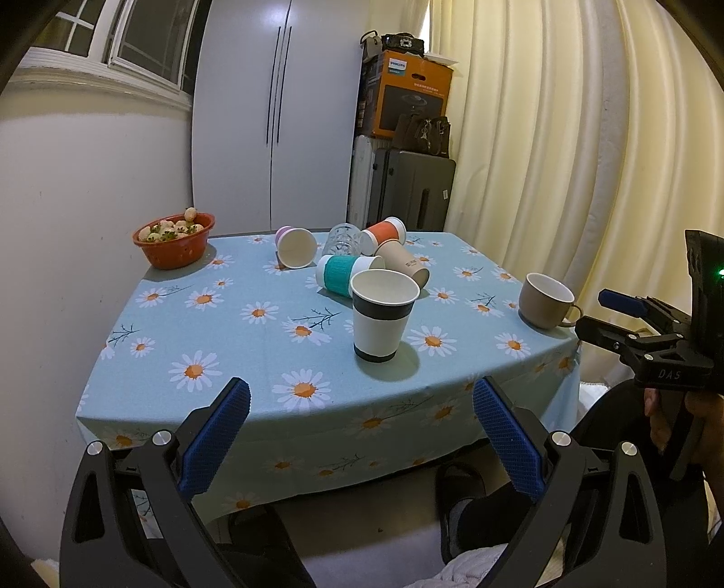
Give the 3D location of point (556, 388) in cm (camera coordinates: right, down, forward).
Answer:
(38.3, 16.9, 43.8)

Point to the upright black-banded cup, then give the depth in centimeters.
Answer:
[383,315], 28.0 centimeters

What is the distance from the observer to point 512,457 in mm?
71

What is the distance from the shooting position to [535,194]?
0.930m

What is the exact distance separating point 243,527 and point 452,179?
162.8cm

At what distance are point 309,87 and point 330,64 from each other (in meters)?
0.204

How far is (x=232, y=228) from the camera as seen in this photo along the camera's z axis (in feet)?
5.276

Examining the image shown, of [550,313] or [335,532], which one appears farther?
[335,532]

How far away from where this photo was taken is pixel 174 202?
3.841 feet

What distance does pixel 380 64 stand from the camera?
1.111m

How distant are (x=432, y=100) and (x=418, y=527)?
6.065 ft

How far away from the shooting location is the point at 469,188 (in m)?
1.281

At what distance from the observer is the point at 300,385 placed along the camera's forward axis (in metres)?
0.283

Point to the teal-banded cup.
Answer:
(344, 275)

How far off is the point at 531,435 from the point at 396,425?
10.88 inches

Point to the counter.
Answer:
(226, 344)

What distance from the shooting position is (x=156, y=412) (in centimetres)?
21.2

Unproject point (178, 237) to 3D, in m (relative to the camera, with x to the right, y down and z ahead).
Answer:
(-0.336, -0.119, 0.418)

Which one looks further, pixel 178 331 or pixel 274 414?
pixel 178 331

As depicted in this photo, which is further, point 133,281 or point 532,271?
point 532,271
